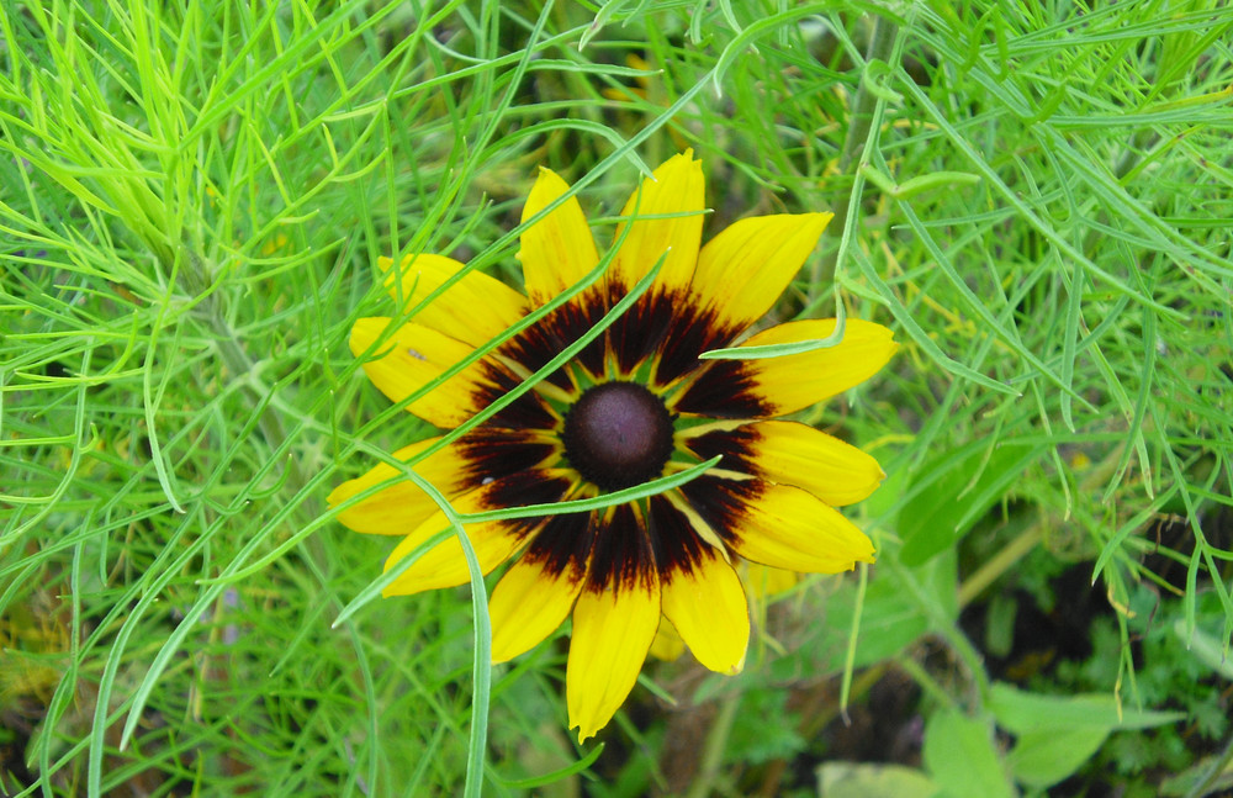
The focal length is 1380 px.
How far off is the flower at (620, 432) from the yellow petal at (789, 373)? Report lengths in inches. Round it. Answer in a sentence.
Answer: The direct distance between the yellow petal at (789, 373) and the flower at (620, 432) works out to 1 inch.
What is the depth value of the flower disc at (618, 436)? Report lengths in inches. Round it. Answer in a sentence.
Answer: The flower disc at (618, 436) has a depth from the camera of 9 inches.
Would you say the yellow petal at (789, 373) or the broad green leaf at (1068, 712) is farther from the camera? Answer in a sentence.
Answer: Comparing the broad green leaf at (1068, 712) and the yellow petal at (789, 373), the more distant object is the broad green leaf.
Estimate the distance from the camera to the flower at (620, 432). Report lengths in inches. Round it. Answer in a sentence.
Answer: The distance between the lens and the flower at (620, 432) is 9 inches.
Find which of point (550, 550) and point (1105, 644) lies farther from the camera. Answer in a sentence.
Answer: Of point (550, 550) and point (1105, 644), the camera is farther from point (1105, 644).
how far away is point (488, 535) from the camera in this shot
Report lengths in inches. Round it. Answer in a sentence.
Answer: In camera coordinates, point (488, 535) has a depth of 8 inches.
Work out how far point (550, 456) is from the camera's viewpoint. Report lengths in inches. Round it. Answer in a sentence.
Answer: From the viewpoint of this photo, point (550, 456) is 9 inches away.
